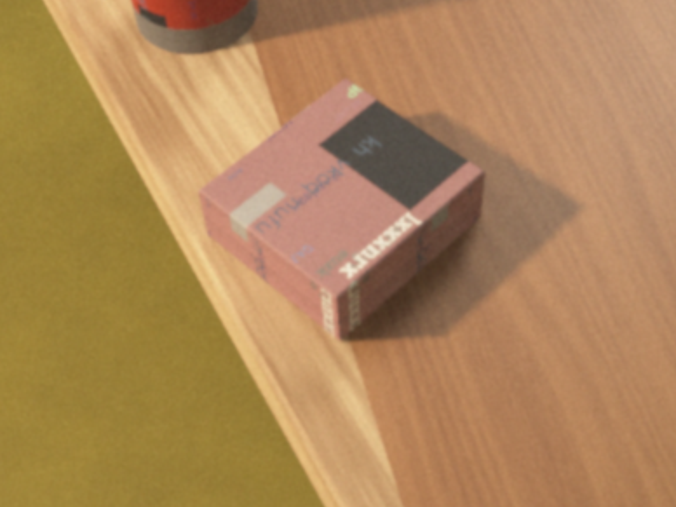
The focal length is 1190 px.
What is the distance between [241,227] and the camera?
454 millimetres

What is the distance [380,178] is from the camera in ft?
1.516

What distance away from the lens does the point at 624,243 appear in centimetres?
47.5

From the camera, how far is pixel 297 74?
0.539 m

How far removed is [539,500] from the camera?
410mm

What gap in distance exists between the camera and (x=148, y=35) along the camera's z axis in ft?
1.809

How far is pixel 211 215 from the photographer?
46.8 centimetres

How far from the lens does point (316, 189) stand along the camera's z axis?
0.460 meters

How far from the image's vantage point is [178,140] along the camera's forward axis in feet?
1.701
